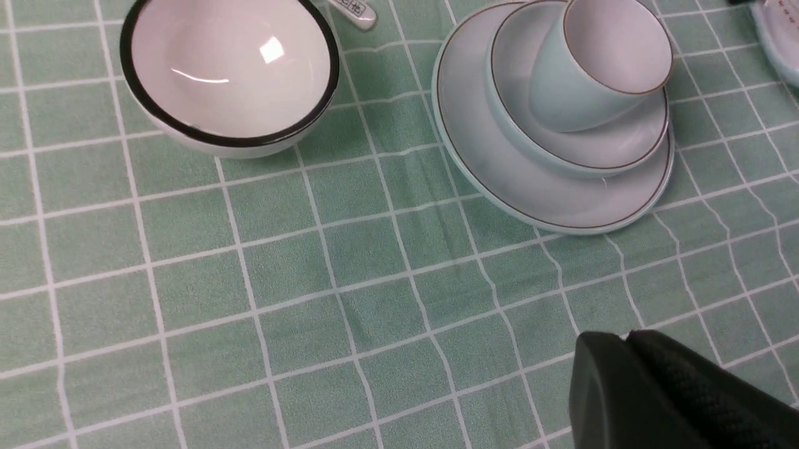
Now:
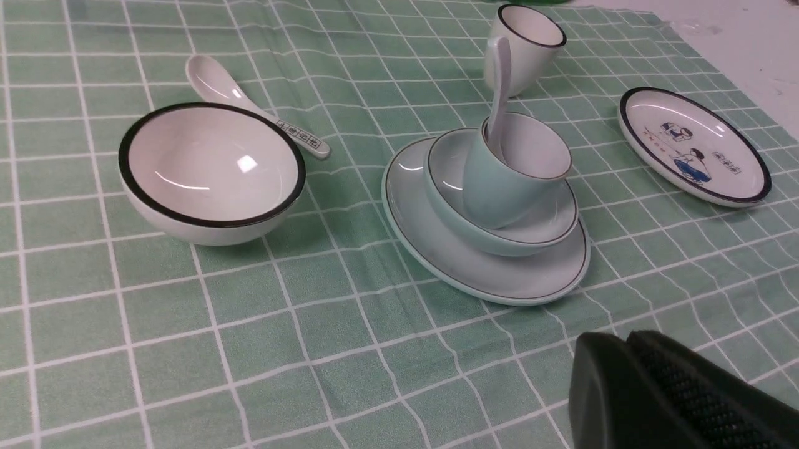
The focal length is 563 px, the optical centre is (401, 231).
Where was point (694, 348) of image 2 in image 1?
[765, 284]
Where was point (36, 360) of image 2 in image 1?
[55, 279]
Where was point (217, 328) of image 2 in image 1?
[241, 247]
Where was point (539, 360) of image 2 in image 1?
[588, 294]
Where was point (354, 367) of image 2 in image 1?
[383, 296]
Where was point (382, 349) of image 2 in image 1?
[415, 277]
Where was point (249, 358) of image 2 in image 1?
[273, 282]
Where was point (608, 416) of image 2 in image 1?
on the gripper
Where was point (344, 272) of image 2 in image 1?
[381, 184]
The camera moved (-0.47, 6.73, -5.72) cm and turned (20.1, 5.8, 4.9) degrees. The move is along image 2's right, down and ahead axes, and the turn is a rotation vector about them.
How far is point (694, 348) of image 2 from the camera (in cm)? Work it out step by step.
Same point in image 1: (765, 284)
Lens distortion: small
With the camera's turn undone = (765, 284) rotated by (-20.1, -5.8, -4.9) degrees = (728, 457)
Shift in y = 457 - 348 = 109 px
Pixels from centre = 457 - 231 = 226 px
Depth = (focal length × move down - pixels from centre × move ahead) / shift = (563 × 6.73 - 226 × (-5.72)) / 109 = (3788.99 - (-1292.72)) / 109 = 5081.71 / 109 = 46.6 cm
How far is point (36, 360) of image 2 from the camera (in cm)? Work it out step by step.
Same point in image 1: (55, 279)
Lens distortion: small
With the camera's turn undone = (55, 279) rotated by (-20.1, -5.8, -4.9) degrees = (-60, 546)
Shift in y = 546 - 360 = 186 px
Pixels from centre = 546 - 231 = 315 px
Depth = (focal length × move down - pixels from centre × move ahead) / shift = (563 × 6.73 - 315 × (-5.72)) / 186 = (3788.99 - (-1801.8)) / 186 = 5590.79 / 186 = 30.1 cm
